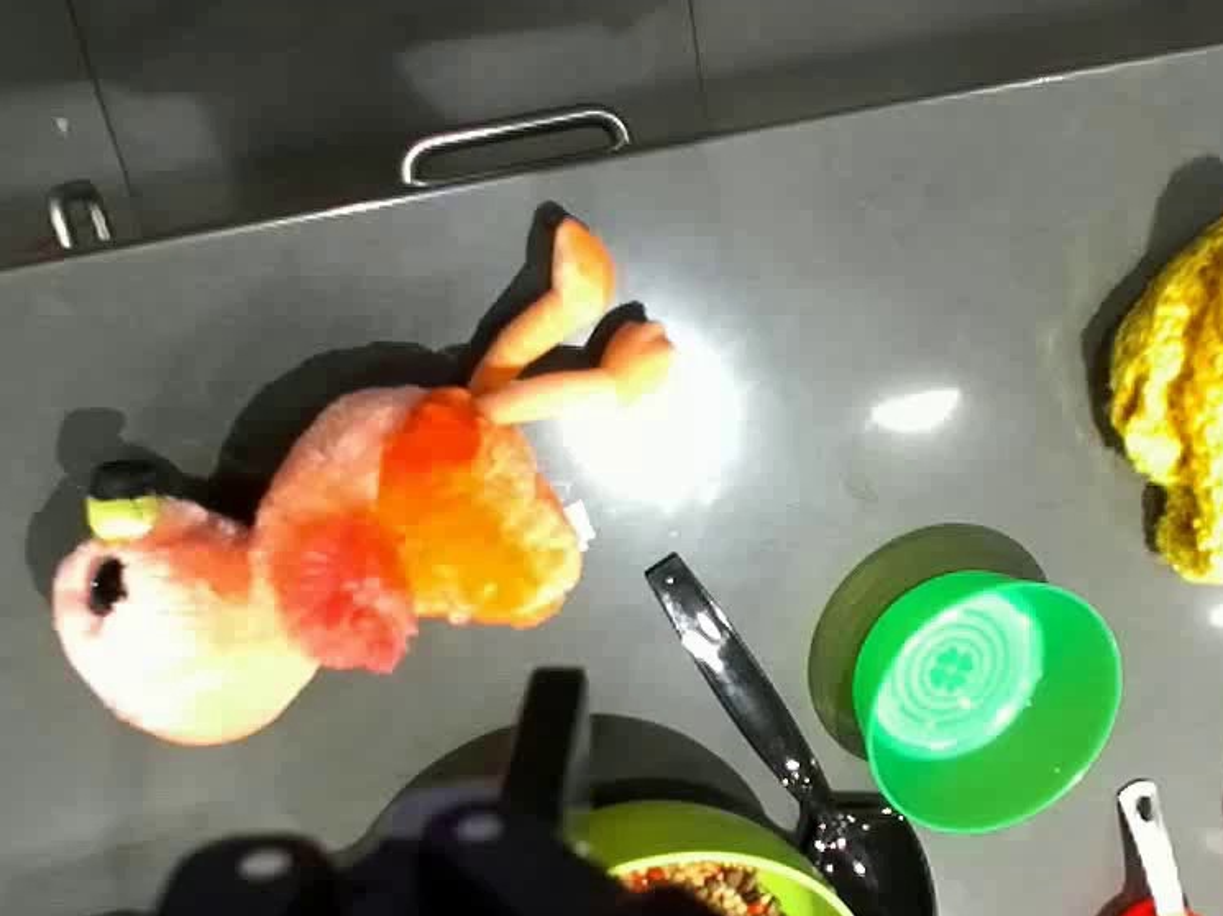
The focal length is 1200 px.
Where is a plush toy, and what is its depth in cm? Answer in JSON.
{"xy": [209, 604], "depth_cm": 38.7}
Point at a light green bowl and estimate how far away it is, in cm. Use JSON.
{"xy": [639, 834], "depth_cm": 47.4}
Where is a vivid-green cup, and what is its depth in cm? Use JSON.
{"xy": [990, 678], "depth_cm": 56.4}
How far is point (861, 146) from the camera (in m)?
0.456
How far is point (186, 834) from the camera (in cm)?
48.4
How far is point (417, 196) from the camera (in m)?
0.419
